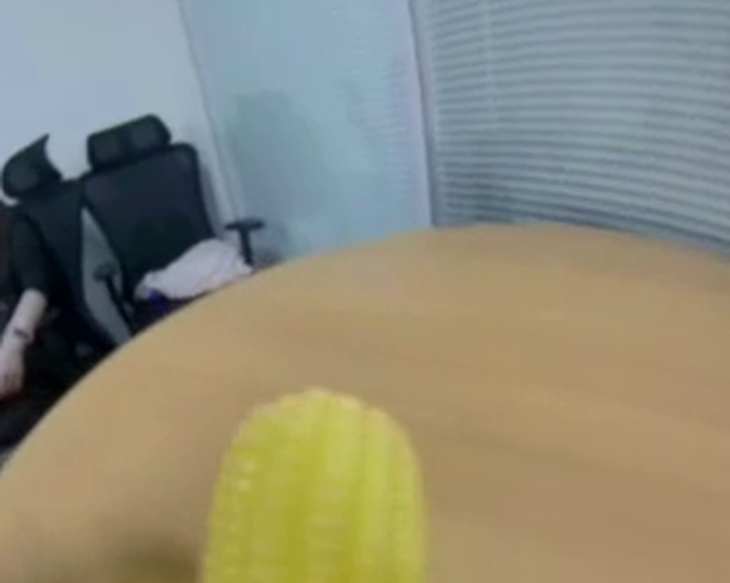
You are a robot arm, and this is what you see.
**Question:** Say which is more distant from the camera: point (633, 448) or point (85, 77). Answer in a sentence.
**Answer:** Ranking point (633, 448) and point (85, 77) by depth, the farther comes out as point (85, 77).

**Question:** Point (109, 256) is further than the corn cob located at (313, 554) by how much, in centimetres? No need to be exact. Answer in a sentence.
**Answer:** Relative to the corn cob located at (313, 554), point (109, 256) is further back by 152 centimetres.

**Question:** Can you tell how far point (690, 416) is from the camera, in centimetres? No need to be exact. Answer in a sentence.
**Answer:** Seen from the camera, point (690, 416) lies at a depth of 24 centimetres.

